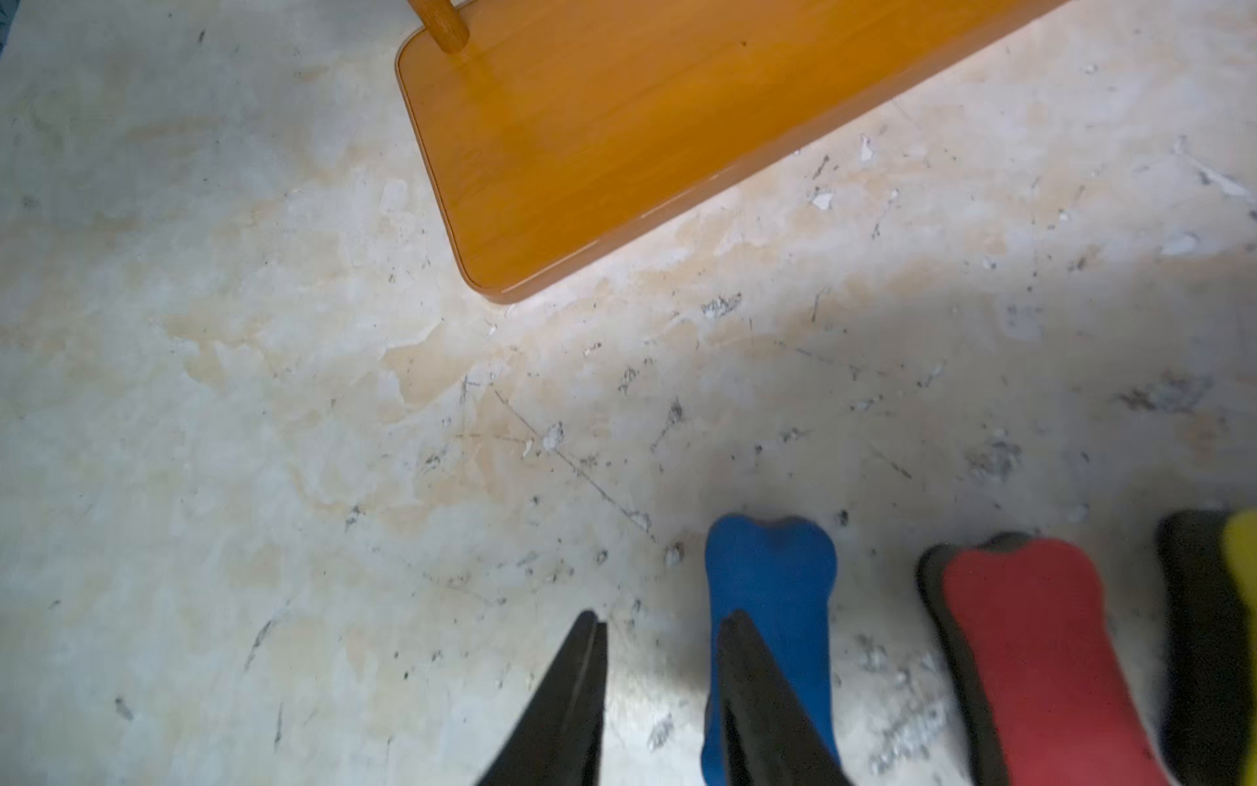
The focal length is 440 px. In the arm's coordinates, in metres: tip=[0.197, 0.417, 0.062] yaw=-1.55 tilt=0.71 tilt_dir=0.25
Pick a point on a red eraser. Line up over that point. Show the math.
Red eraser: pixel (1041, 646)
Going straight down, the gripper lands at: (680, 584)
Error right in the image: about 0.093 m
Error up in the image: about -0.007 m
Image right, in the arm's axes = (cos(yaw), sin(yaw)) = (cos(-1.55), sin(-1.55)) = (0.021, -1.000)
Image up, in the arm's axes = (-sin(yaw), cos(yaw)) = (1.000, 0.021)
Move = error right * image right + error up * image up = 0.093 * (0.021, -1.000) + (-0.007) * (1.000, 0.021) = (-0.005, -0.093) m
Goal = tip + move = (0.197, 0.417) + (-0.005, -0.093) = (0.192, 0.324) m
Length of the move = sqrt((-0.005)^2 + (-0.093)^2) = 0.093 m
Already lined up (within 0.02 m)? 0.093 >= 0.02, so no
